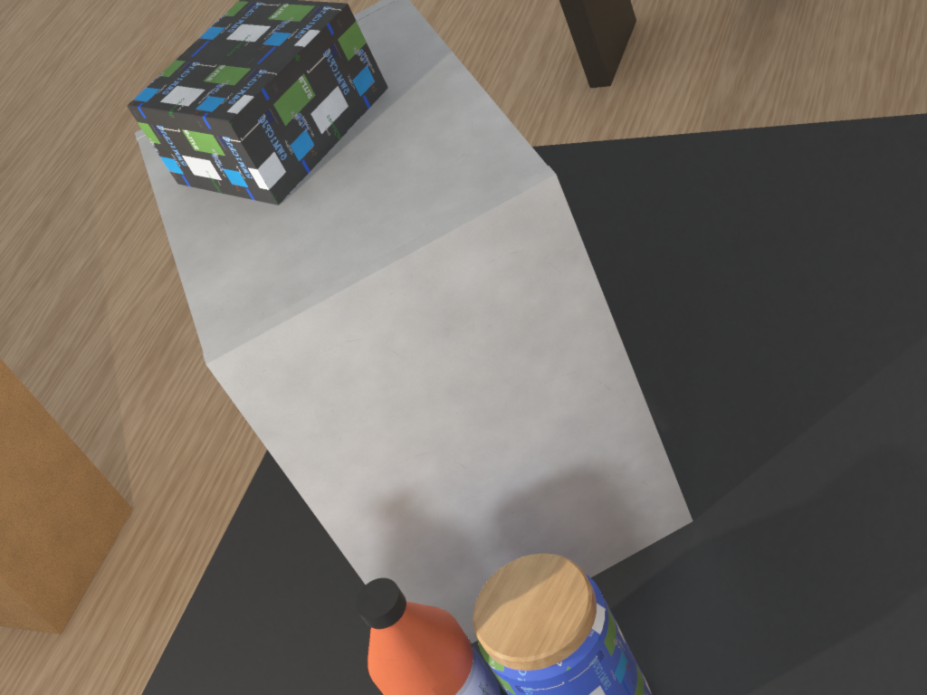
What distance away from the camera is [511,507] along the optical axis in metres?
0.942

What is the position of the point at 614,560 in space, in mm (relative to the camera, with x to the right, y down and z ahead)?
(121, 171, 1018)

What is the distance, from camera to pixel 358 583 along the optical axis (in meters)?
1.104

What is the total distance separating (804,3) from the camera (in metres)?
2.563

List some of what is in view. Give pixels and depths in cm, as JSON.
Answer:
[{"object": "box", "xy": [261, 97], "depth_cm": 84.0}]

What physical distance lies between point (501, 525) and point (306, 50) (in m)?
0.371

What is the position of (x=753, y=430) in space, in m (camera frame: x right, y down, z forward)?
(0.243, 0.069, 1.065)

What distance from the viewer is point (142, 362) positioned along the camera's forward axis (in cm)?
252.4

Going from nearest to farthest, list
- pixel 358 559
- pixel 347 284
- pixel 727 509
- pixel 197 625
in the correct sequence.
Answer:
1. pixel 347 284
2. pixel 358 559
3. pixel 727 509
4. pixel 197 625

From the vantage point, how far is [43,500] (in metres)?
2.046

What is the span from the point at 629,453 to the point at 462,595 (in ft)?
0.558

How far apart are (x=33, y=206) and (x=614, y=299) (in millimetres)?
2271

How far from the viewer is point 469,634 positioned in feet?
3.316

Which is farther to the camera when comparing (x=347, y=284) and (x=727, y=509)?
(x=727, y=509)

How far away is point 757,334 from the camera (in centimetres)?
113.8

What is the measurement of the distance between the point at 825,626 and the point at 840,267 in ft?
1.225

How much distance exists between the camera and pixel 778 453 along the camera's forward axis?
3.410 feet

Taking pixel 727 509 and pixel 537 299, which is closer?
pixel 537 299
